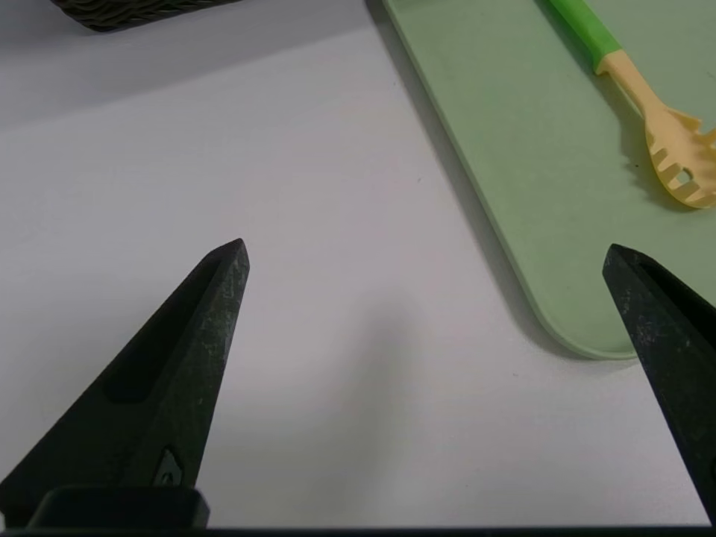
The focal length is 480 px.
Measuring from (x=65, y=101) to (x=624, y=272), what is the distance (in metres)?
0.290

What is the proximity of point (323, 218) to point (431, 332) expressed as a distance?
0.251ft

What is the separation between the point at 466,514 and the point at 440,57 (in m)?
0.230

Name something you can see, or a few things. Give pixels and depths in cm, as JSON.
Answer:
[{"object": "table", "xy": [134, 187], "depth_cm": 25.0}]

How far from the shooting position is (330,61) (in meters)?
0.273

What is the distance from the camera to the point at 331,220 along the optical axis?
238 mm

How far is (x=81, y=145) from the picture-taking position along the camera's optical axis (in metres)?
0.260

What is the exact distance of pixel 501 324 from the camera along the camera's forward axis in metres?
0.215

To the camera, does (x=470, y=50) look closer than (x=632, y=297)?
No

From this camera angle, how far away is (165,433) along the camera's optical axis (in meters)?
0.077

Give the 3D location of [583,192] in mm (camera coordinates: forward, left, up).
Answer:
(233, -113, 38)

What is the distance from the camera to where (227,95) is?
26.8 centimetres

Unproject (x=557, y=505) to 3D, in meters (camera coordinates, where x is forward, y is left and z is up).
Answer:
(0.188, -0.081, -0.096)

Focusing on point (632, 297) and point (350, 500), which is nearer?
point (632, 297)

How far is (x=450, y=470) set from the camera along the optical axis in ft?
0.639

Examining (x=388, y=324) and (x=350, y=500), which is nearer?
(x=350, y=500)

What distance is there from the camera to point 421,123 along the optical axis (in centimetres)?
25.6

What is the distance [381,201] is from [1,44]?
241 mm
